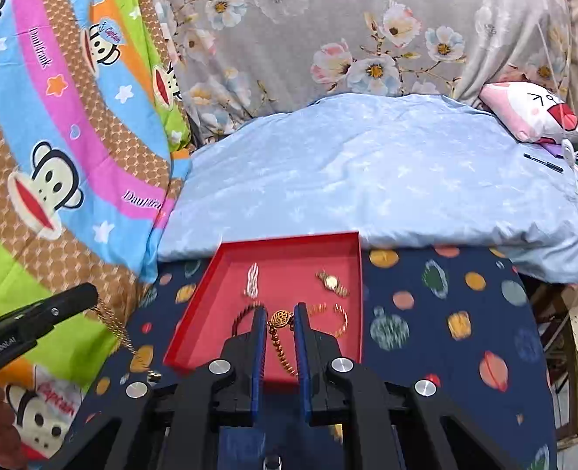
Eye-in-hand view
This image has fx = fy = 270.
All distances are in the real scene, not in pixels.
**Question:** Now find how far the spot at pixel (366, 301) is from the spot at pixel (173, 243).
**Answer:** About 15.7 in

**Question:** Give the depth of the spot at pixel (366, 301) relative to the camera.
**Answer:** About 14.2 in

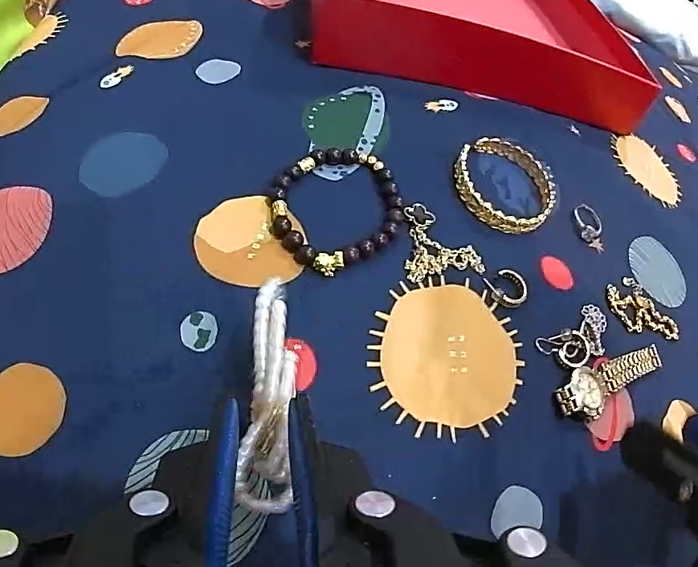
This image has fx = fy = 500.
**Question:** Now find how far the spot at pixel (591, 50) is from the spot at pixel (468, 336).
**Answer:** About 12.1 in

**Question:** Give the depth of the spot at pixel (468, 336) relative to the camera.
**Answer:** About 7.8 in

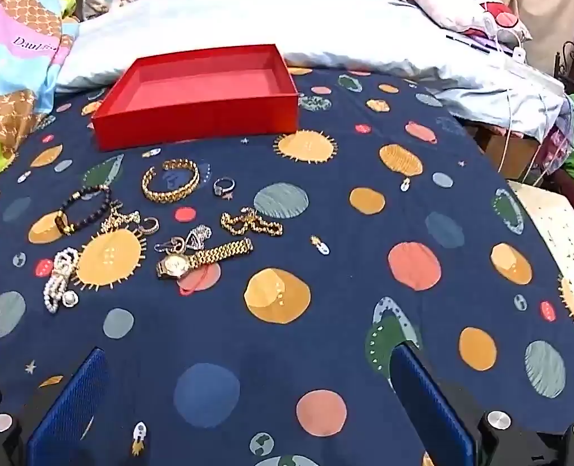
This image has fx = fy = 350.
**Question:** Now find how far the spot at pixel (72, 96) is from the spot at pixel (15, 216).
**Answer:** About 14.1 in

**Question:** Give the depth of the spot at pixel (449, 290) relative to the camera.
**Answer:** About 10.0 in

